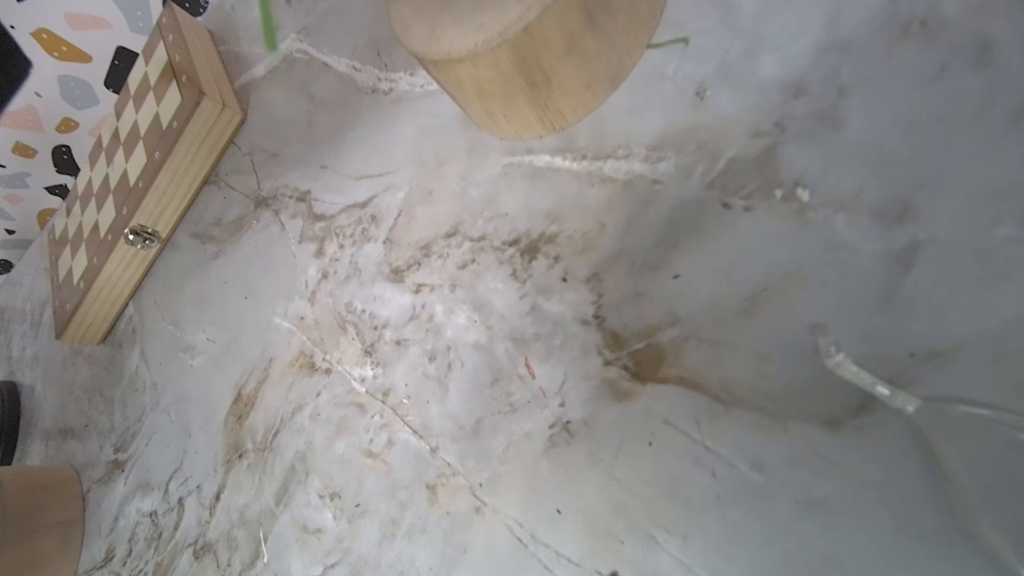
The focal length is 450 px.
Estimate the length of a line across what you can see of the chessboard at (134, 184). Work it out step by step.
Physical span ≈ 25.2 cm
Opposite edges: (55, 327), (214, 44)
Span in the image = √((214 − 55)² + (327 − 44)²) = 325 px
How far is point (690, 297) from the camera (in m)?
0.147
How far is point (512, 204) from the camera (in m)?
0.188
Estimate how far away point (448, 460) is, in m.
0.188
